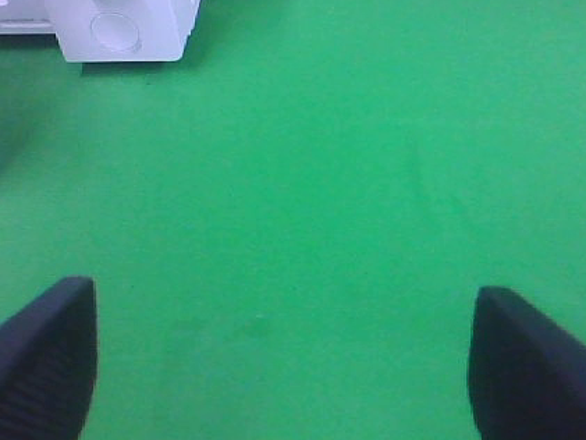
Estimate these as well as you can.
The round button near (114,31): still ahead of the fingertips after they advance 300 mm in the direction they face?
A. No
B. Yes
B.

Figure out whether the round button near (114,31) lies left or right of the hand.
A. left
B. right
A.

